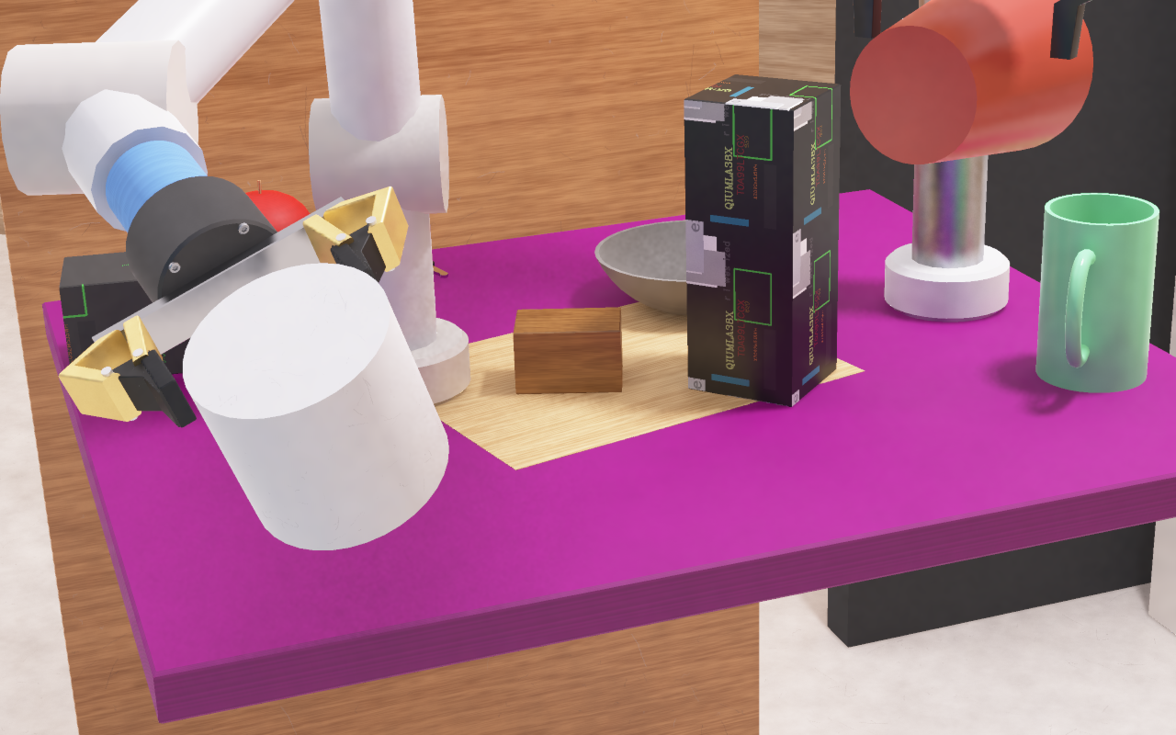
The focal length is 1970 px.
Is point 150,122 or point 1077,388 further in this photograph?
point 1077,388

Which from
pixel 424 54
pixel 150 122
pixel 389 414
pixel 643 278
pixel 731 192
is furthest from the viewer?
pixel 424 54

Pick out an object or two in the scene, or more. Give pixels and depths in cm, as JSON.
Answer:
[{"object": "mug", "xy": [1096, 291], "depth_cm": 123.6}, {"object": "block", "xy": [568, 350], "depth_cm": 127.6}]

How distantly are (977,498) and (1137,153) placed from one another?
1507 millimetres

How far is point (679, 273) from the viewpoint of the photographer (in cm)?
148.7

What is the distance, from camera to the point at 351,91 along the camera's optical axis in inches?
47.15

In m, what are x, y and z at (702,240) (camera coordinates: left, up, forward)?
(-0.072, 0.080, 1.244)

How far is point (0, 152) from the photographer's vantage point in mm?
1700

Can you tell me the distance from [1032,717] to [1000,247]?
588 millimetres

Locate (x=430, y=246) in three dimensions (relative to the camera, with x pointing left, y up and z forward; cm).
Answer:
(10.2, 7.8, 126.8)

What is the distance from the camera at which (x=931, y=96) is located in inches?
34.41

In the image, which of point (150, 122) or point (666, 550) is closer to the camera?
point (150, 122)

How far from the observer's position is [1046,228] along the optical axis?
1253 mm

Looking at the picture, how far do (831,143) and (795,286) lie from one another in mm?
95

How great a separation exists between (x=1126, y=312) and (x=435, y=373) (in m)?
0.440

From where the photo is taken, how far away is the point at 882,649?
261.4cm

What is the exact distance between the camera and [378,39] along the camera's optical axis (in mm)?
1180

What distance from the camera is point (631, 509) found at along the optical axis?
3.680 feet
